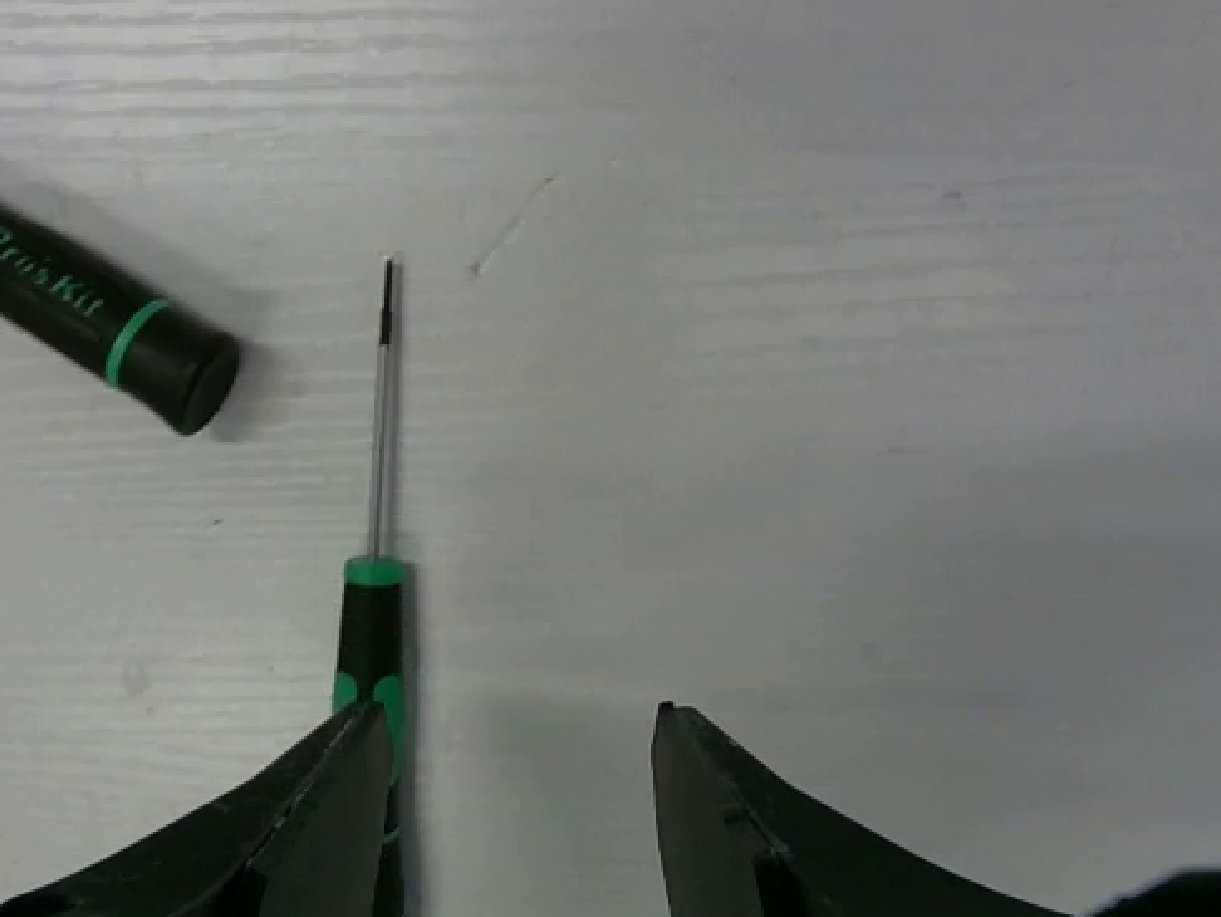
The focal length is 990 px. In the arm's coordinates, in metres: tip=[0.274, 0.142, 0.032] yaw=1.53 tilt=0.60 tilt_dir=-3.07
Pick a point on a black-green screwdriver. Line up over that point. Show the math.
Black-green screwdriver: at (370, 604)
Going straight down, the gripper lands at: (532, 662)
Offset right in the picture ≈ -0.027 m
Offset up in the picture ≈ 0.012 m
Picture right, in the arm's axes = (cos(yaw), sin(yaw)) = (cos(1.53), sin(1.53)) = (0.041, 0.999)
Picture up, in the arm's axes = (-sin(yaw), cos(yaw)) = (-0.999, 0.041)
Move = offset right × picture right + offset up × picture up = -0.027 × (0.041, 0.999) + 0.012 × (-0.999, 0.041) = (-0.013, -0.026) m
New position = tip + move = (0.274, 0.142) + (-0.013, -0.026) = (0.261, 0.116) m
Length of the move = √((-0.013)² + (-0.026)²) = 0.029 m
Already lined up (within 0.02 m)? 0.029 ≥ 0.02, so no
